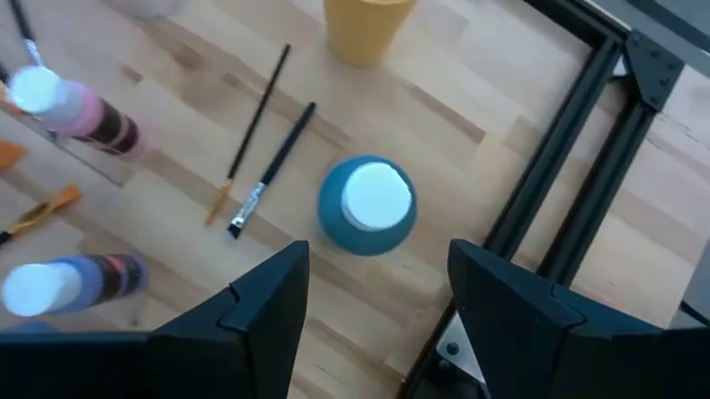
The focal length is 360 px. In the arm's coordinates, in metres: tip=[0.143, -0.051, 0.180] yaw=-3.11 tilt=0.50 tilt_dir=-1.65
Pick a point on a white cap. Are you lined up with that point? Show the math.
White cap: pixel (42, 286)
Spot straight below the gripper: (352, 252)
Error right in the image ≈ -0.168 m
Error up in the image ≈ -0.018 m
Image right, in the arm's axes = (cos(yaw), sin(yaw)) = (cos(-3.11), sin(-3.11)) = (-1.000, -0.032)
Image up, in the arm's axes = (-sin(yaw), cos(yaw)) = (0.032, -1.000)
Move = error right × image right + error up × image up = -0.168 × (-1.000, -0.032) + (-0.018) × (0.032, -1.000) = (0.167, 0.023) m
Target = tip + move = (0.143, -0.051) + (0.167, 0.023) = (0.310, -0.028) m
Distance to move = √(0.167² + 0.023²) = 0.169 m
Lined up (within 0.02 m)? 0.169 ≥ 0.02, so no
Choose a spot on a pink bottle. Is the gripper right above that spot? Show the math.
Pink bottle: pixel (74, 114)
Spot straight below the gripper: (352, 252)
Error right in the image ≈ -0.172 m
Error up in the image ≈ 0.082 m
Image right, in the arm's axes = (cos(yaw), sin(yaw)) = (cos(-3.11), sin(-3.11)) = (-1.000, -0.032)
Image up, in the arm's axes = (-sin(yaw), cos(yaw)) = (0.032, -1.000)
Move = error right × image right + error up × image up = -0.172 × (-1.000, -0.032) + 0.082 × (0.032, -1.000) = (0.175, -0.076) m
Target = tip + move = (0.143, -0.051) + (0.175, -0.076) = (0.318, -0.127) m
Distance to move = √(0.175² + (-0.076)²) = 0.191 m
Lined up (within 0.02 m)? 0.191 ≥ 0.02, so no
